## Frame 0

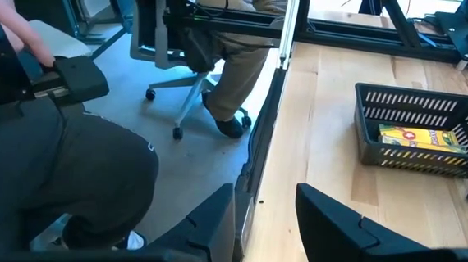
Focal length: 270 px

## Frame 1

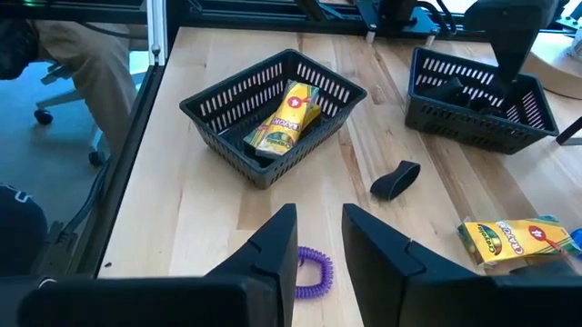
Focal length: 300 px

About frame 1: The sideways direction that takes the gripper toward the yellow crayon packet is right.
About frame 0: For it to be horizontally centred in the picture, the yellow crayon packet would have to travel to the left.
